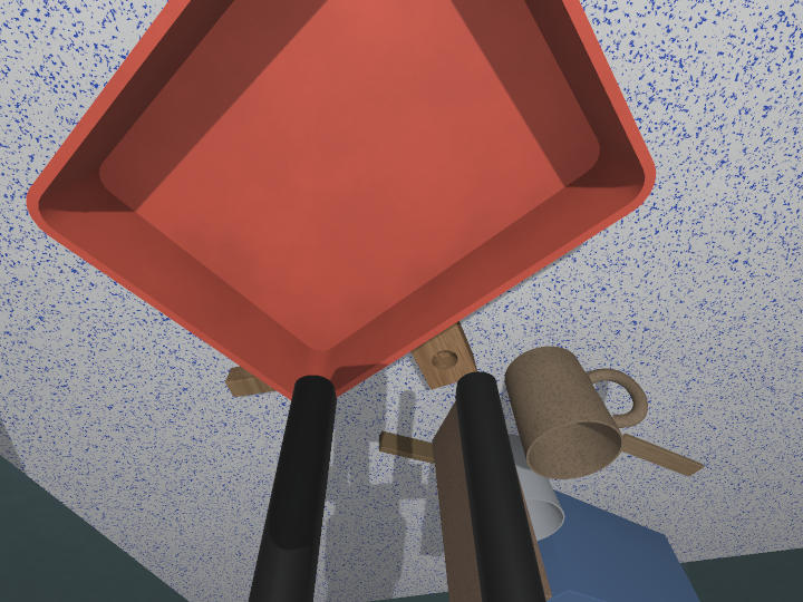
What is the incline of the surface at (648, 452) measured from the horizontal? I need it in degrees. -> Around 1°
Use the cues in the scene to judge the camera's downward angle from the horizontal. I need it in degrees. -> Around 55°
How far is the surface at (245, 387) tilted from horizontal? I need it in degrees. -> Around 0°
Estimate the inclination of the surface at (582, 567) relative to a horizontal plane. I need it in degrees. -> Around 90°
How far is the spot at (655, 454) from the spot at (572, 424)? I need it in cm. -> Around 15.6 centimeters
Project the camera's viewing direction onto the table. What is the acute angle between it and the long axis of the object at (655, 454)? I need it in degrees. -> Around 59°
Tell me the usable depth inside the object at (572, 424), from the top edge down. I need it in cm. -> Around 7.3 centimeters
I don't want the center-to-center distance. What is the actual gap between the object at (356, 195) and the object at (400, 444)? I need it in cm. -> Around 11.2 centimeters
